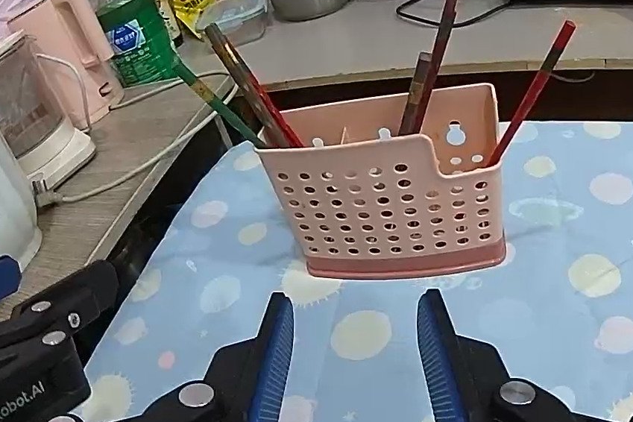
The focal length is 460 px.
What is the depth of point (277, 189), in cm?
37.4
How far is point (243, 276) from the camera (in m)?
0.45
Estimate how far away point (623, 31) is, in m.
0.61
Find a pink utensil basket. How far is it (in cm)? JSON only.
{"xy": [374, 201], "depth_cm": 35.6}
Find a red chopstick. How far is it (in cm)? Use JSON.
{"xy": [540, 80], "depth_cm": 28.6}
